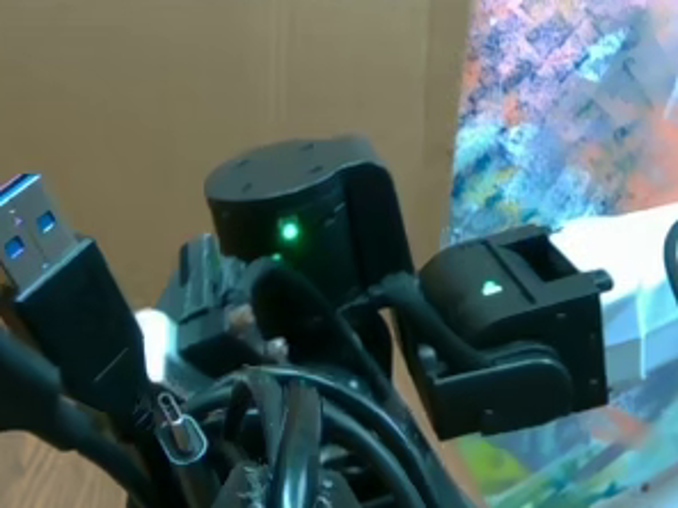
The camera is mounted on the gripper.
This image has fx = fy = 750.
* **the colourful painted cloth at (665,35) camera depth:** 34 in
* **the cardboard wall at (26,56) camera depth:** 30 in
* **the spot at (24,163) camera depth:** 32 in
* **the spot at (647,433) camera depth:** 44 in
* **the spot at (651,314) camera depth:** 12 in
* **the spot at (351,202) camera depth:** 11 in
